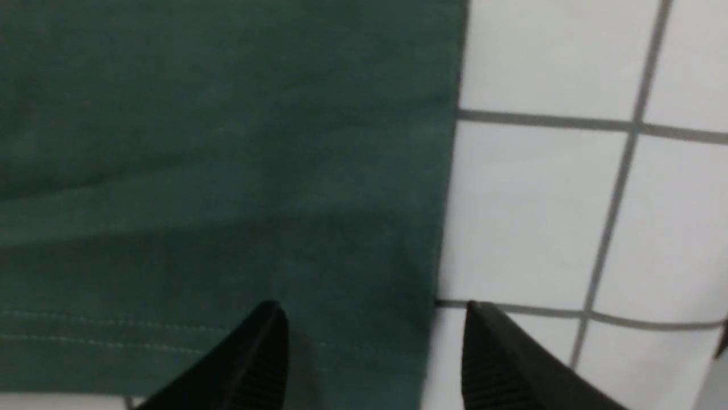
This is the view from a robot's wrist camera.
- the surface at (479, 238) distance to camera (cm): 14
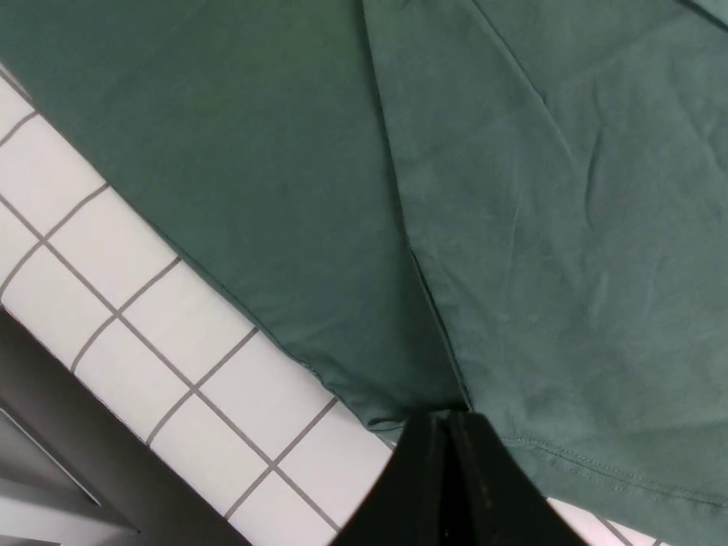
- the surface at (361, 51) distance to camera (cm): 33
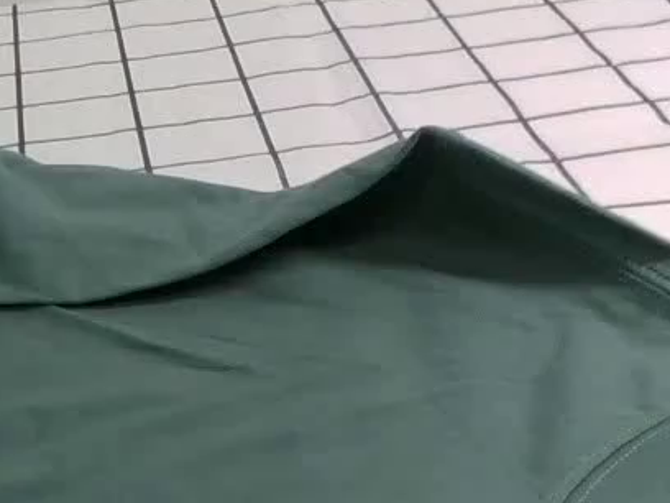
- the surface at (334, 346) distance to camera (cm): 45
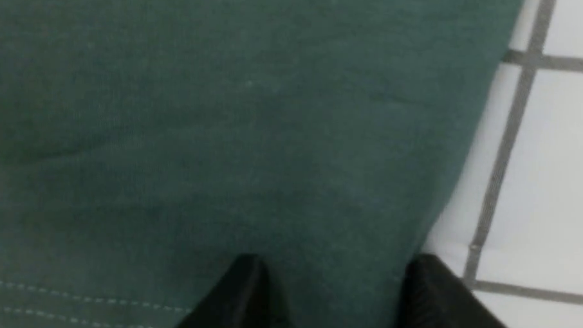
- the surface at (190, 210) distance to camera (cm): 12
